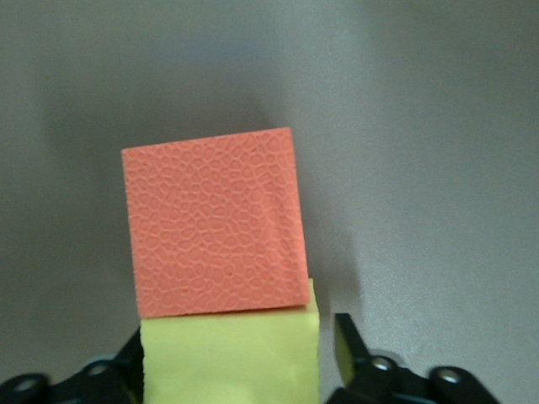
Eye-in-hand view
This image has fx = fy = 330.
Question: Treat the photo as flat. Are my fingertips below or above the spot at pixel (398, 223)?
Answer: below

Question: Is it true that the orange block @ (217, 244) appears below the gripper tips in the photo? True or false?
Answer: false

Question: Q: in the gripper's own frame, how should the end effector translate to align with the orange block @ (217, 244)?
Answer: left 0.7 cm; up 5.2 cm

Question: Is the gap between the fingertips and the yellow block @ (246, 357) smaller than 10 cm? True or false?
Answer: true

